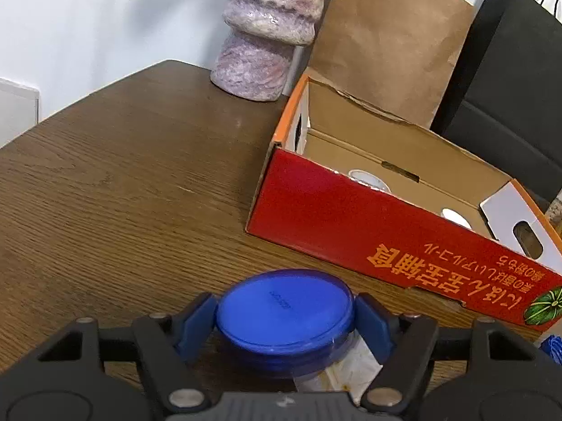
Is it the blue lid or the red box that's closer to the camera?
The blue lid.
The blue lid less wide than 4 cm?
No.
